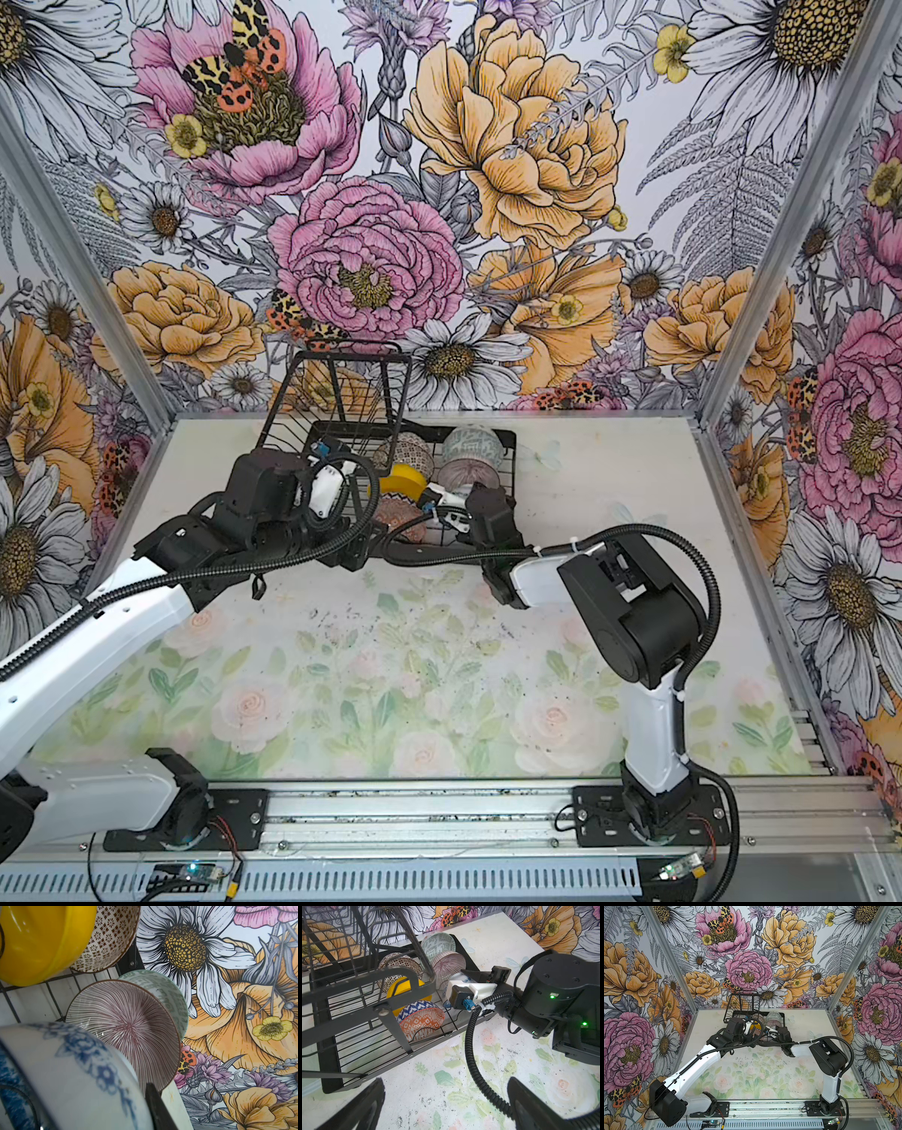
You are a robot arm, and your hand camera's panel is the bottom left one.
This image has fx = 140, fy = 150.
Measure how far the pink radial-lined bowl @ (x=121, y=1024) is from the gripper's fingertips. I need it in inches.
The fingertips are 3.6 in from the pink radial-lined bowl @ (x=121, y=1024).
